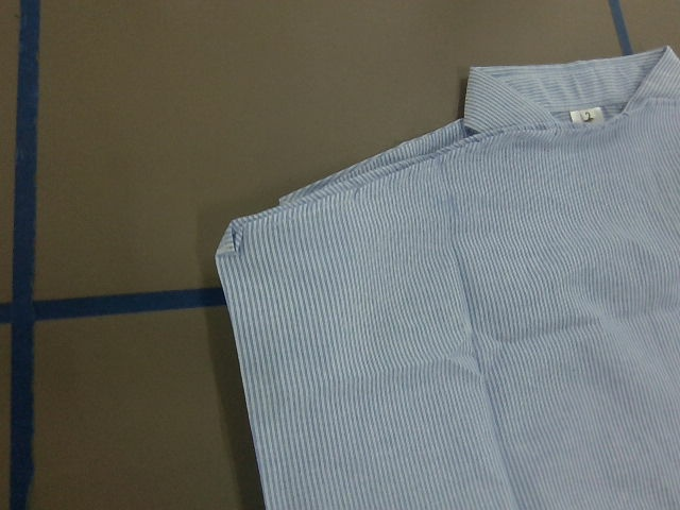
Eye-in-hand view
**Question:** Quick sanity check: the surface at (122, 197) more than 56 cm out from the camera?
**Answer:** no

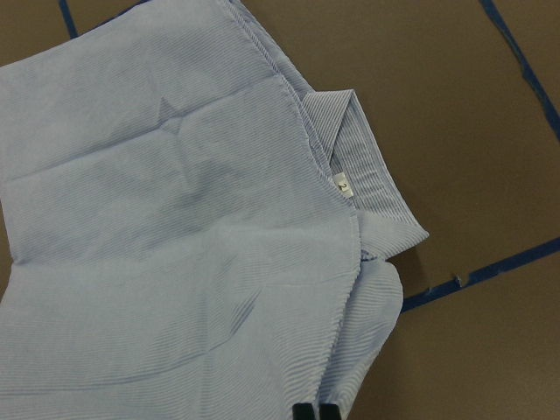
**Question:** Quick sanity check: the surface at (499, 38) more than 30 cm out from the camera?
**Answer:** yes

